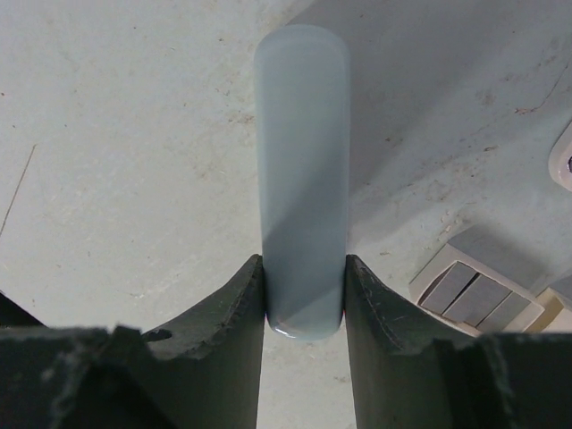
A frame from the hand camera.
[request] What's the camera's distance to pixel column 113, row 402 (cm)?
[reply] 4.1
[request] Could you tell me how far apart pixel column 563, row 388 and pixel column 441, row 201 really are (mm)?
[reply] 140
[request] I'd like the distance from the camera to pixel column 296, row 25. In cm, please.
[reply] 13.1
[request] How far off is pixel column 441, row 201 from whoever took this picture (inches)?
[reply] 6.4
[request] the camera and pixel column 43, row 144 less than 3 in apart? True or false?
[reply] false
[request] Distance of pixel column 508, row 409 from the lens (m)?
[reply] 0.033
